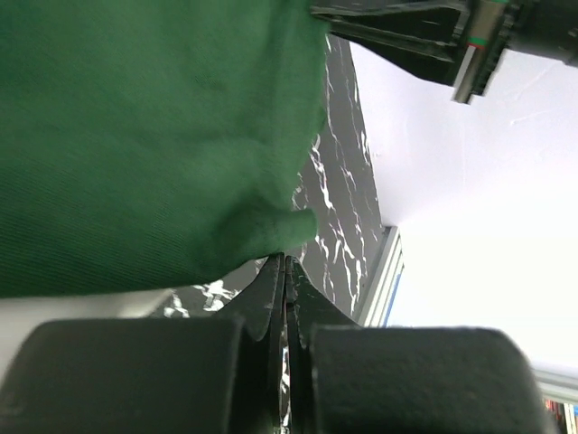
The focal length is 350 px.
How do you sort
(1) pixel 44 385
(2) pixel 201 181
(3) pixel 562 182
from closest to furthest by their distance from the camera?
(1) pixel 44 385 → (2) pixel 201 181 → (3) pixel 562 182

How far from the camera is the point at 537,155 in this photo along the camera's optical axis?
1.235 feet

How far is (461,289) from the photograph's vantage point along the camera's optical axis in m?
0.545

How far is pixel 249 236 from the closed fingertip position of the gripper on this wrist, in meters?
0.021

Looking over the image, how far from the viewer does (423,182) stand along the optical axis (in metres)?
0.450

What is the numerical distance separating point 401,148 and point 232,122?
12.21 inches

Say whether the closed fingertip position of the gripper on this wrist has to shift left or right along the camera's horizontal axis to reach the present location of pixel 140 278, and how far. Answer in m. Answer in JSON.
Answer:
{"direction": "left", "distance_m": 0.045}

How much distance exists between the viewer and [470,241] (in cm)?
48.2

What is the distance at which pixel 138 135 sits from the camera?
123 millimetres

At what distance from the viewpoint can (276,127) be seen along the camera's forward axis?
20.0 centimetres

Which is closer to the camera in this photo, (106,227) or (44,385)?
(44,385)

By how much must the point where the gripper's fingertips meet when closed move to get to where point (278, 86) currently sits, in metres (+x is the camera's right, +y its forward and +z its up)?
(-0.005, 0.046, 0.094)

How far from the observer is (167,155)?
13.3 centimetres

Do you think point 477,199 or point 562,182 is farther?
point 477,199

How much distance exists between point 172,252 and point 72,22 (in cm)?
7.5

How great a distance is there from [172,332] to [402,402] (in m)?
0.022

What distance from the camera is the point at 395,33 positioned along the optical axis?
0.179m

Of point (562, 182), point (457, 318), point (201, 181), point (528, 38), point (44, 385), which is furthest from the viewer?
point (457, 318)

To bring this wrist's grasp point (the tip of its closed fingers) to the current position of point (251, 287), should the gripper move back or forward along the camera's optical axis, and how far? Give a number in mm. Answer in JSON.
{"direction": "back", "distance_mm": 42}

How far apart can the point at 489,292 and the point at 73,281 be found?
1.867 feet

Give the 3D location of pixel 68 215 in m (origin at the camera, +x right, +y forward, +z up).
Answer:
(-0.059, 0.093, 0.001)

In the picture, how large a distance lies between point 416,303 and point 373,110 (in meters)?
0.357

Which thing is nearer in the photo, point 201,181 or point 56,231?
point 56,231

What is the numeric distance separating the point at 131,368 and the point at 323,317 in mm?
57

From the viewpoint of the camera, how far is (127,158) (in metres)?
0.117

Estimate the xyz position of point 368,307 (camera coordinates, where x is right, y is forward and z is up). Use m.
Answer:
(0.091, 0.408, -0.101)

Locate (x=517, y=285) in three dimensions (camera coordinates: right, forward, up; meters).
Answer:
(0.324, 0.497, -0.092)
